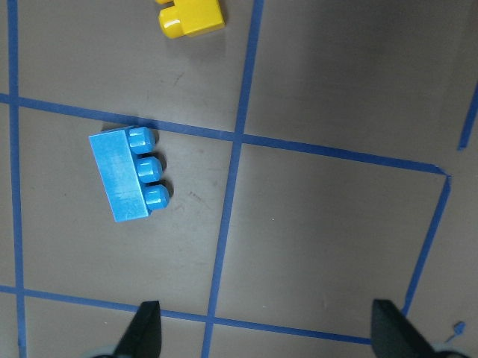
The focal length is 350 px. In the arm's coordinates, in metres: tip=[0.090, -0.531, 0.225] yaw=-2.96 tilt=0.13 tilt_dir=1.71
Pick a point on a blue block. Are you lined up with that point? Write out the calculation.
Blue block: at (131, 174)
Where the gripper would land: (254, 180)
Offset right in the picture ≈ -0.126 m
Offset up in the picture ≈ 0.018 m
Picture right, in the arm's axes = (cos(yaw), sin(yaw)) = (cos(-2.96), sin(-2.96)) = (-0.984, -0.181)
Picture up, in the arm's axes = (-sin(yaw), cos(yaw)) = (0.181, -0.984)
Move = offset right × picture right + offset up × picture up = -0.126 × (-0.984, -0.181) + 0.018 × (0.181, -0.984) = (0.127, 0.005) m
Target = tip + move = (0.090, -0.531) + (0.127, 0.005) = (0.217, -0.526) m
Distance to move = √(0.127² + 0.005²) = 0.127 m
Lined up (within 0.02 m)? 0.127 ≥ 0.02, so no
